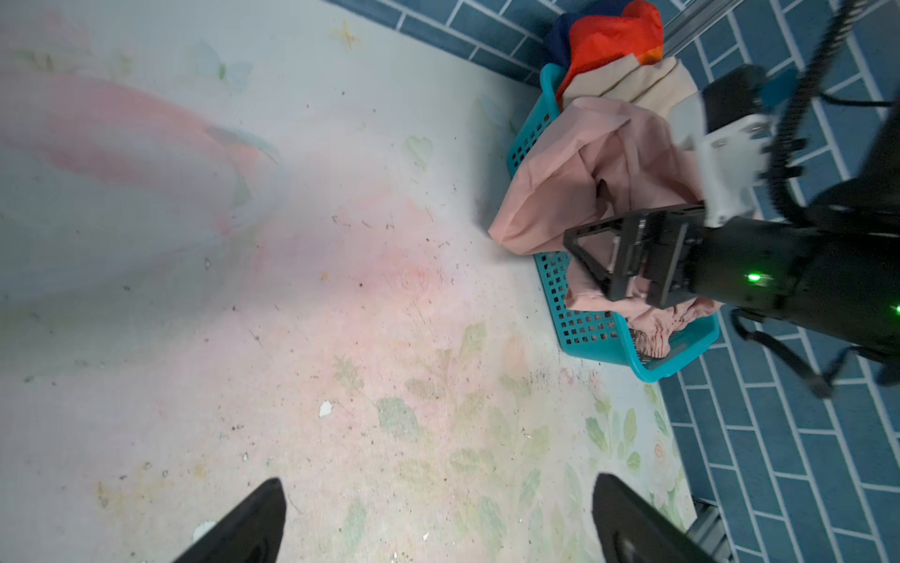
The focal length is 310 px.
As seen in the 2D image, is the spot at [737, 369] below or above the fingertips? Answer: above
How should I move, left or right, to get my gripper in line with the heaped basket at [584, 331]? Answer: right
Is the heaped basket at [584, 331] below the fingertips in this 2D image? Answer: no
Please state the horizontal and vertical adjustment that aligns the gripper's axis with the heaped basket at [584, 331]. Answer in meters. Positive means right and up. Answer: (0.183, -0.113)
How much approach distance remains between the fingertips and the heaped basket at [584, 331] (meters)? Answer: 0.269
